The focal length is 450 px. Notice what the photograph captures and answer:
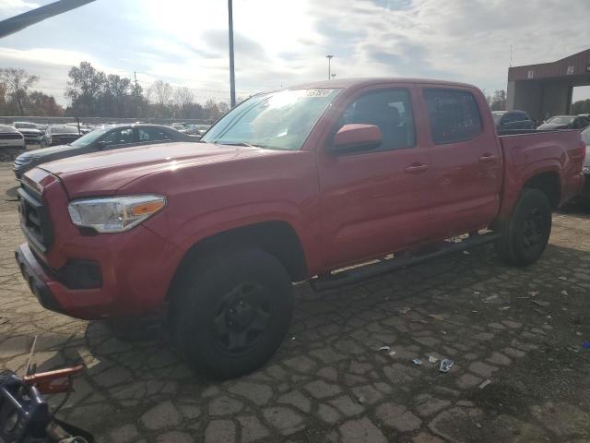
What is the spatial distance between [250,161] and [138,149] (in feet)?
3.68

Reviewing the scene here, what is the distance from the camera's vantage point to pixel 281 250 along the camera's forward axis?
124 inches

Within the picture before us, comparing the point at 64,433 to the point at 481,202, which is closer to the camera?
the point at 64,433

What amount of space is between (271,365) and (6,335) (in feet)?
7.04

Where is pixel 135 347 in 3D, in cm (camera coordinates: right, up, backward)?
(-120, -94, -338)

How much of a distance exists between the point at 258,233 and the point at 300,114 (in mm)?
1043

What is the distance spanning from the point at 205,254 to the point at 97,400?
3.57ft

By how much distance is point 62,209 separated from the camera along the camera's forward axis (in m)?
2.43

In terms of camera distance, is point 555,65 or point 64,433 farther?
point 555,65

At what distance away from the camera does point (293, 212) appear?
2.96m

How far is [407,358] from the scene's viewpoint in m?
3.19

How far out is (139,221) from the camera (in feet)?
7.90

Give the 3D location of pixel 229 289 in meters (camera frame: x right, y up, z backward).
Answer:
(-0.40, -0.41, -2.74)

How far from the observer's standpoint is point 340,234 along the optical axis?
328 cm

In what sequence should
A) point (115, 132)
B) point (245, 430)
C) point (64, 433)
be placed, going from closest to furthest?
point (64, 433), point (245, 430), point (115, 132)

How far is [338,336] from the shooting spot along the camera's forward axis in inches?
140

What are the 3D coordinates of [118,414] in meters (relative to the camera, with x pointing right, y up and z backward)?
(-1.01, -1.11, -2.58)

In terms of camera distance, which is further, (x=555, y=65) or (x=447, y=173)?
(x=555, y=65)

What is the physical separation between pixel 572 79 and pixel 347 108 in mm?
45567

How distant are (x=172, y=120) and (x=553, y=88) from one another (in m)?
52.9

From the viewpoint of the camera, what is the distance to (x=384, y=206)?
3518 mm

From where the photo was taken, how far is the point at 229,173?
8.95 ft

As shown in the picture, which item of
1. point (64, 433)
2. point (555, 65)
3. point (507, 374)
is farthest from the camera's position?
point (555, 65)
